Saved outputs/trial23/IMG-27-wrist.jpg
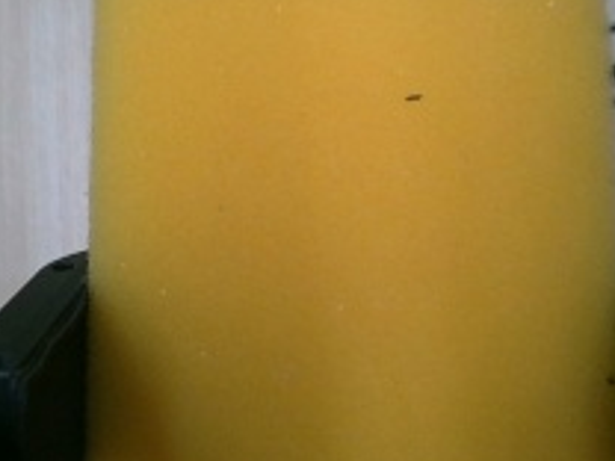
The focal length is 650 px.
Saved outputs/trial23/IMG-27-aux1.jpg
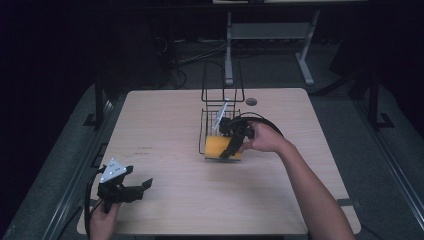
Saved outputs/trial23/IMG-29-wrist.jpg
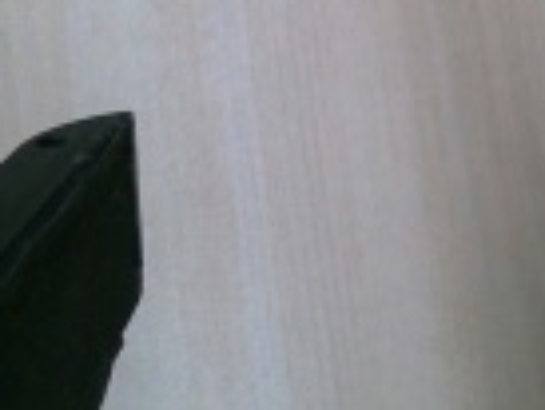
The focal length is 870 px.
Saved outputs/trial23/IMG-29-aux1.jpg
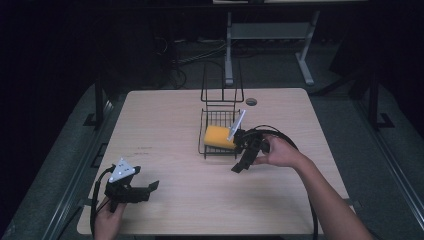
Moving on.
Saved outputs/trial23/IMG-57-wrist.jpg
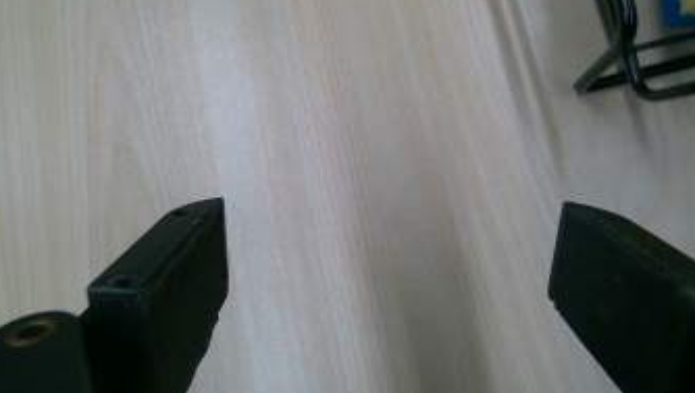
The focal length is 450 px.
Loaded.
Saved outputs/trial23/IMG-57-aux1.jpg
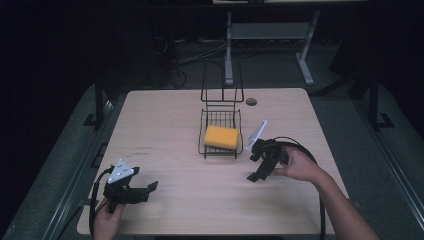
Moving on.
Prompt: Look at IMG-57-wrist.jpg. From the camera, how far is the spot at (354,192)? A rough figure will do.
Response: 16 centimetres or so.

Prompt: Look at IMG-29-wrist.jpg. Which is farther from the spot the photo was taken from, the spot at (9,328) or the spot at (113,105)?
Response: The spot at (113,105) is farther.

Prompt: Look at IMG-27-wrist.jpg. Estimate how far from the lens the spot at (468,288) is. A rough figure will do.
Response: 8 centimetres.

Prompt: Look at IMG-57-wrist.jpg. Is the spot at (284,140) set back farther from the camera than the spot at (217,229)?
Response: yes

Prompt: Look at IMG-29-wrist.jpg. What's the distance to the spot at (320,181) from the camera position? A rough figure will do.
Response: Around 18 centimetres.

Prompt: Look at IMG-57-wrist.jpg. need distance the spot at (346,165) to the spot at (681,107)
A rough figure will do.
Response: ~11 centimetres

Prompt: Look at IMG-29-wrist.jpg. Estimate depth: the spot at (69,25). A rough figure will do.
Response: About 19 centimetres.

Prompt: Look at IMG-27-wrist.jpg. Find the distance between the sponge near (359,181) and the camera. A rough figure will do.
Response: Approximately 8 centimetres.

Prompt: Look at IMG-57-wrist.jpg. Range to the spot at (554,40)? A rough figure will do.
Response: Roughly 16 centimetres.

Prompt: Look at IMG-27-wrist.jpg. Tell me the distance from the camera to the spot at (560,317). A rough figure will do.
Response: Looks like 8 centimetres.

